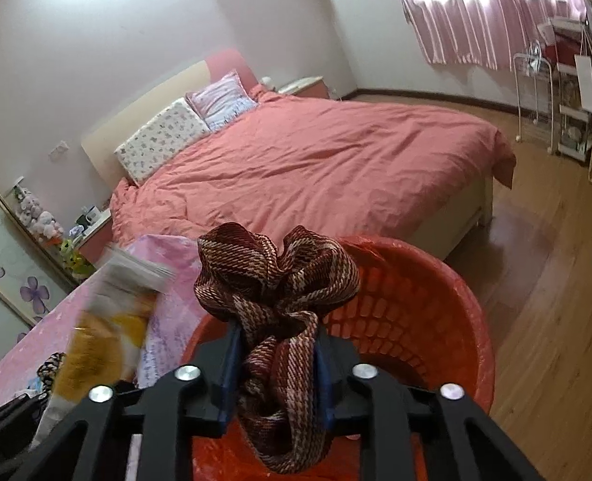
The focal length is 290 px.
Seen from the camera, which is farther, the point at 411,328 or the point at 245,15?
the point at 245,15

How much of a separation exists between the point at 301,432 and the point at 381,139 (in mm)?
968

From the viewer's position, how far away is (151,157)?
1795 mm

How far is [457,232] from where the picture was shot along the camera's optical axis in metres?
0.927

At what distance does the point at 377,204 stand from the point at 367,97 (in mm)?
2447

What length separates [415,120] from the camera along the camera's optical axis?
912mm

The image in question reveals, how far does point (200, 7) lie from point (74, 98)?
124.0 cm

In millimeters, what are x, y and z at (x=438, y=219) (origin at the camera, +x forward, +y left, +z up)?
(798, -429, 63)

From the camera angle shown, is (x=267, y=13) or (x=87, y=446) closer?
(x=87, y=446)

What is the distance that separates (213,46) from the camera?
192.8 centimetres

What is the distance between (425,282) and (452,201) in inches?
27.69

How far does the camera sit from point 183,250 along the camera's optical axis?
0.527m

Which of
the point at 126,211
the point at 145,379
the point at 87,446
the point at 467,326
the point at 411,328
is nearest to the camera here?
the point at 87,446

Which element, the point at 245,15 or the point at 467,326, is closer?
the point at 467,326

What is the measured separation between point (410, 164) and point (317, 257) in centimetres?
74.6

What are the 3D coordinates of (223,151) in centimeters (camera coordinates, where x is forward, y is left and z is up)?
(153.8, 39.9, 50.0)

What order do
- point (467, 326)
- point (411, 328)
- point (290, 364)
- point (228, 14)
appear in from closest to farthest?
point (290, 364) < point (467, 326) < point (411, 328) < point (228, 14)

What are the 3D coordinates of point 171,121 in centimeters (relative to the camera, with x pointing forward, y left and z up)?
(183.6, 88.6, 86.8)

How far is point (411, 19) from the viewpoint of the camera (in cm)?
163.7

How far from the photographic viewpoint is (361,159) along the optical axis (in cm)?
86.1

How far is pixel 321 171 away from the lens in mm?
920

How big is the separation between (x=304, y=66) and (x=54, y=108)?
2199mm

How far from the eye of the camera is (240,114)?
194.4 centimetres
